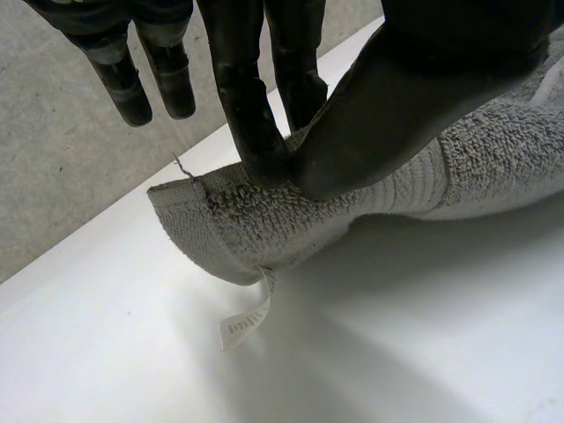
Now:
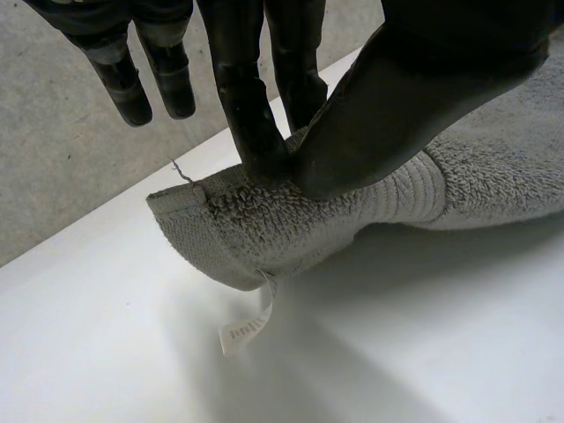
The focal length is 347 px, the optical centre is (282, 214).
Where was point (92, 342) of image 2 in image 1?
[96, 354]
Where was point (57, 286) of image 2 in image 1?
[58, 300]
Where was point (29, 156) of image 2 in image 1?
[20, 171]
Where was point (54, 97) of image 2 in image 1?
[41, 110]
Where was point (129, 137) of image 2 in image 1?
[119, 145]
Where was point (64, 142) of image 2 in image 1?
[55, 154]
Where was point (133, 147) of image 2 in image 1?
[125, 155]
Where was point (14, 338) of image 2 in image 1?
[18, 355]
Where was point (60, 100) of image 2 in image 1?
[47, 112]
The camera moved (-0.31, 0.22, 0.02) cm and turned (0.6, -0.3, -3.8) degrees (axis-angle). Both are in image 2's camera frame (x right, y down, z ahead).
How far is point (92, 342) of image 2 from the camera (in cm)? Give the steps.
Match in image 1: (96, 354)
Lens distortion: small
With the camera's turn undone = (96, 354) rotated by (-0.6, 0.3, 3.8) degrees = (89, 345)
Shift in x = 89 − 92 = -3 px, too small to triangulate
Estimated depth ≈ 29.1 cm
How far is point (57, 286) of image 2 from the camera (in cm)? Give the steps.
Match in image 1: (58, 300)
Lens distortion: small
With the camera's turn undone = (58, 300) rotated by (-0.6, 0.3, 3.8) degrees = (55, 289)
Shift in y = 289 − 286 = 3 px, too small to triangulate
Estimated depth ≈ 41.5 cm
